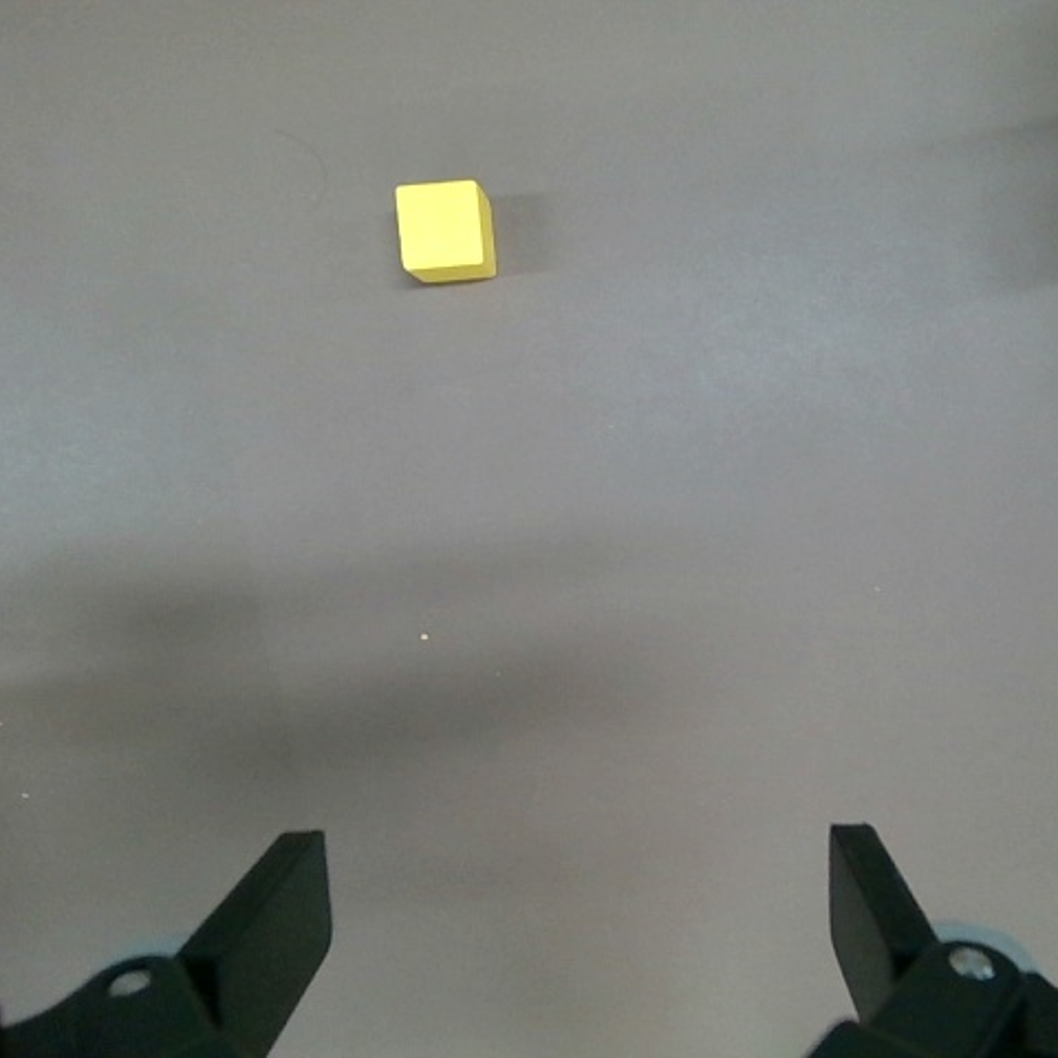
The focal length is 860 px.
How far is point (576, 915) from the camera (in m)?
0.616
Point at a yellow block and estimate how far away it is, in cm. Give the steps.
Location: (446, 219)
Opposite edges: (400, 235), (492, 228)
Span in pixels = √((492 − 400)² + (235 − 228)²) = 92 px
Real span ≈ 5.5 cm
Distance = focal length × real span ÷ span in pixels = 860 × 5.5 ÷ 92 = 51.4 cm
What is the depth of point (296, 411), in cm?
57.5
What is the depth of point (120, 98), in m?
0.552
